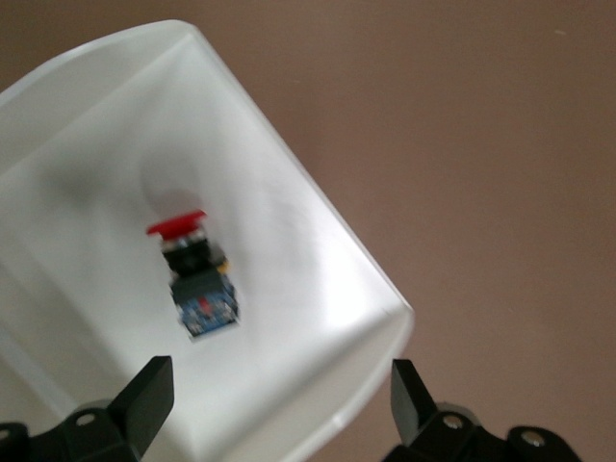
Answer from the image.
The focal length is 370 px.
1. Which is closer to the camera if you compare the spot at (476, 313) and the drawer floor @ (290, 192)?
the drawer floor @ (290, 192)
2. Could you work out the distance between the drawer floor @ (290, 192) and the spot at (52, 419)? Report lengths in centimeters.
24.0cm
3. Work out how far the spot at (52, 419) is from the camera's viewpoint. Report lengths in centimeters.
26.8cm
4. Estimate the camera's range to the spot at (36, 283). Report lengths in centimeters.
27.3cm
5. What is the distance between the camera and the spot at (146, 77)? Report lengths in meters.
0.269m
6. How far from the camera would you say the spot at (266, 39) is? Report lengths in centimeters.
39.3cm
